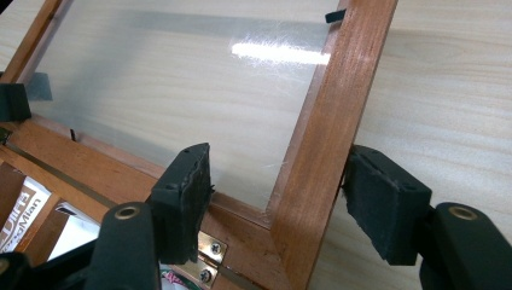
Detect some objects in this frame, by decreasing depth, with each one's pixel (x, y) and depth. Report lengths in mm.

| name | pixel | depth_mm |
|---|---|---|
| wooden box with glass lid | [278, 92] | 181 |
| white paper packet | [33, 196] | 161 |

